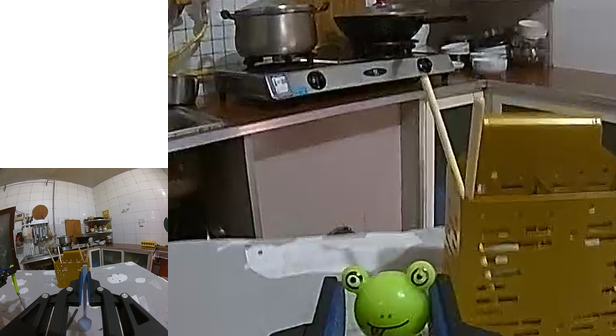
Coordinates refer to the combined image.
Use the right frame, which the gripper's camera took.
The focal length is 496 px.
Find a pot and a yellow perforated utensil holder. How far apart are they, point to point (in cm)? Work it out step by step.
Pot: pixel (276, 32), depth ≈ 133.1 cm
Yellow perforated utensil holder: pixel (553, 268), depth ≈ 32.2 cm
Gap across the image ≈ 62.0 cm
Depth gap = 133.1 - 32.2 = 100.9 cm
Total distance = √(gap across the image² + depth gap²) = √(62.0² + 100.9²) = 118.4 cm
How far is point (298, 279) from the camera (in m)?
0.452
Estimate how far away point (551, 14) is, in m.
2.041
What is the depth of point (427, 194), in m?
1.618
